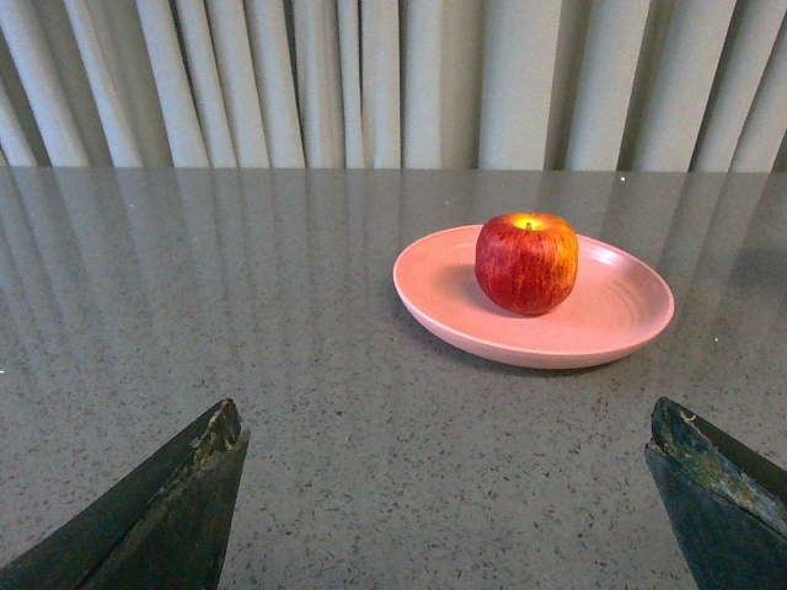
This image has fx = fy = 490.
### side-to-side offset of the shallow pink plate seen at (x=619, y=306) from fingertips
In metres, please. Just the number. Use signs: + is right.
0.155

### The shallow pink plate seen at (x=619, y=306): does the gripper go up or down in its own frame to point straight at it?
down

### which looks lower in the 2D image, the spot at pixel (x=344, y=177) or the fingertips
the fingertips

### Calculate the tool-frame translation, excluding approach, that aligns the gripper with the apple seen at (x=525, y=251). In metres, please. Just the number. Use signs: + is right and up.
[0.076, -0.060]

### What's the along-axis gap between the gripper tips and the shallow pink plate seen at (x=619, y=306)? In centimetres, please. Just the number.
22.7

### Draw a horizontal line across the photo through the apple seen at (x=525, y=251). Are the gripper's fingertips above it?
no

